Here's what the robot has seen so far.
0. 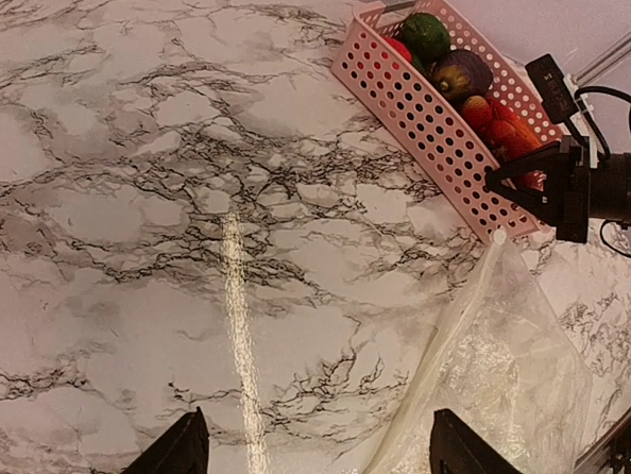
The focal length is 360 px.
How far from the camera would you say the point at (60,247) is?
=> ~8.9 inches
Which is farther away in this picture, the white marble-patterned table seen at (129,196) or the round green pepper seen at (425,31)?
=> the round green pepper
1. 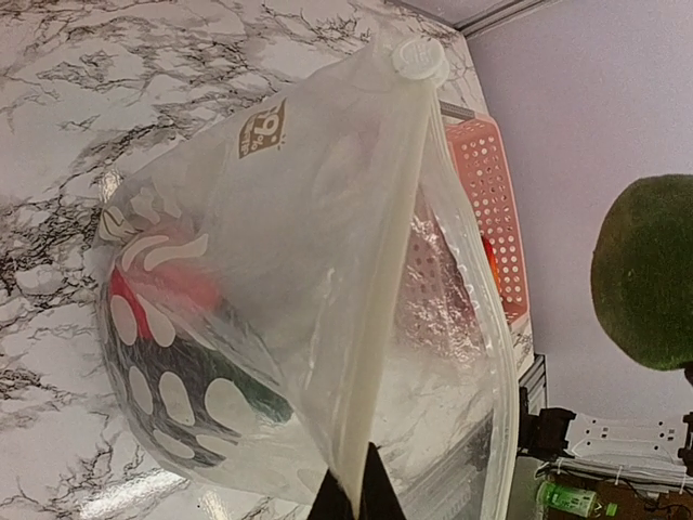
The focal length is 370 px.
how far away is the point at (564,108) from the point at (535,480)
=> ~32.4 inches
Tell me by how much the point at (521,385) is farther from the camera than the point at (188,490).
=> ~15.3 inches
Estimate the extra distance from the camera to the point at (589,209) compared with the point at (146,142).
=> ~12.3 inches
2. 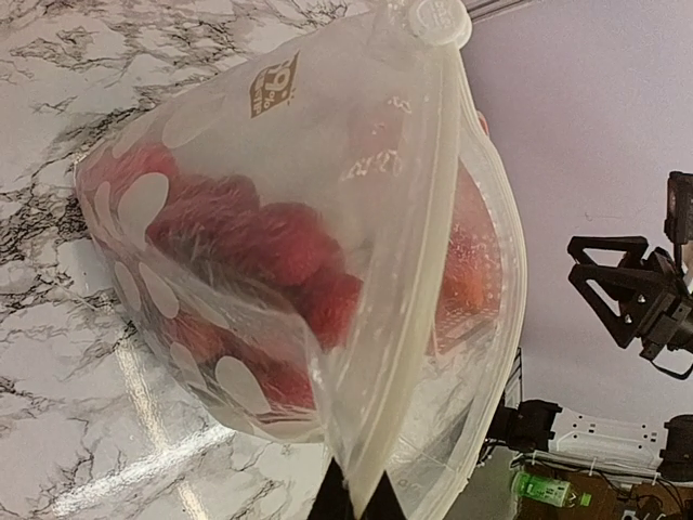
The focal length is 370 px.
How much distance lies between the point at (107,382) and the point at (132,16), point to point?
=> ~11.9 inches
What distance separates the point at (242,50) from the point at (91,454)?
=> ~14.9 inches
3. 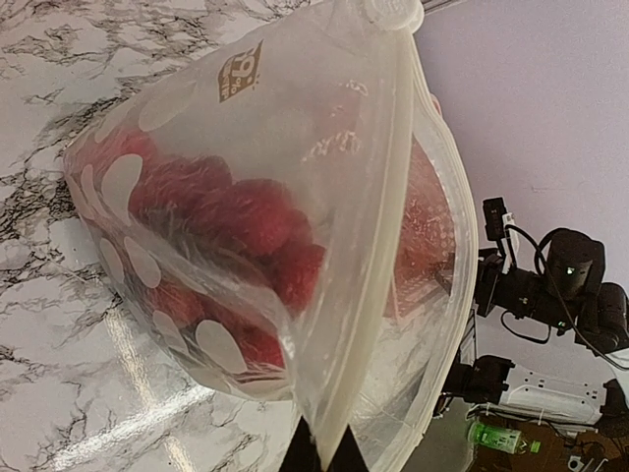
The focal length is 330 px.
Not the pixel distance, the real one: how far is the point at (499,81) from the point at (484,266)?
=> ~17.0 inches
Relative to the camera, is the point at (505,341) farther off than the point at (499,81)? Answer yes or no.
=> yes
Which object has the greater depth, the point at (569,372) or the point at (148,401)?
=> the point at (569,372)
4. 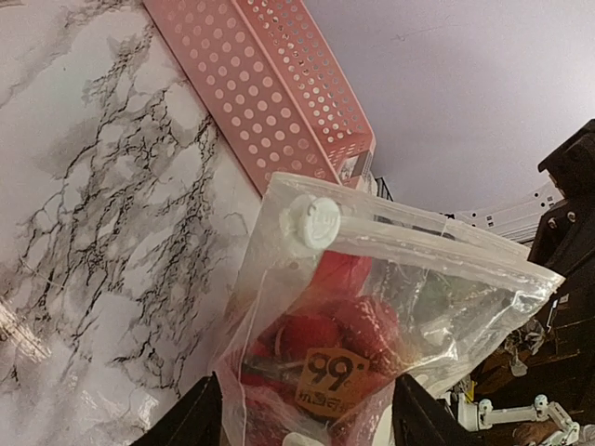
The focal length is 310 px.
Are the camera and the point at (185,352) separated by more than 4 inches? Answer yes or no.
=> yes
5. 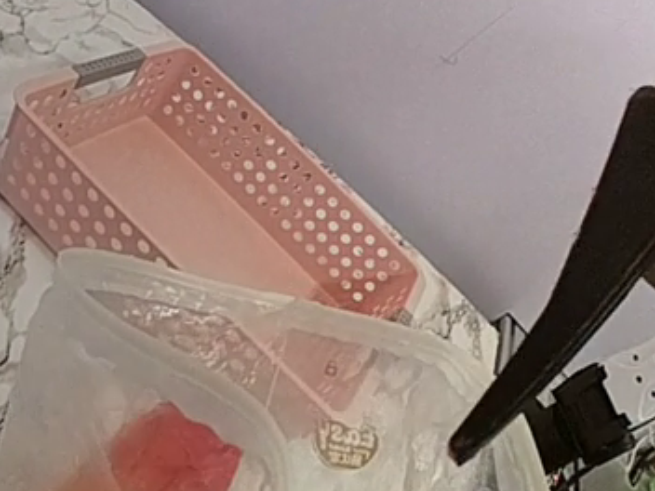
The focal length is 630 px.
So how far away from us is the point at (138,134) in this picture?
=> ~20.8 inches
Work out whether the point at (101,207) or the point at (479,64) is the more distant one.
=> the point at (479,64)
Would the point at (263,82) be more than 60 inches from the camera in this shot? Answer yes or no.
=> no
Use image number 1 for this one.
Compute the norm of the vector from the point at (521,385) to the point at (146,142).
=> ~28.4 inches
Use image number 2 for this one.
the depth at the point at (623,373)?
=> ~22.8 inches
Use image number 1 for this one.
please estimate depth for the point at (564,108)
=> ~22.1 inches
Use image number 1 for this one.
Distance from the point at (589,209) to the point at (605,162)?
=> ~3.7 inches
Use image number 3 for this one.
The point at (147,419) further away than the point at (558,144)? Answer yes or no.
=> no
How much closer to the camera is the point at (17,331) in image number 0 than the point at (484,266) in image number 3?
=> 7.3 inches
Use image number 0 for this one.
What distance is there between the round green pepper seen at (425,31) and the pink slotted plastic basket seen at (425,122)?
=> ~5.4 inches
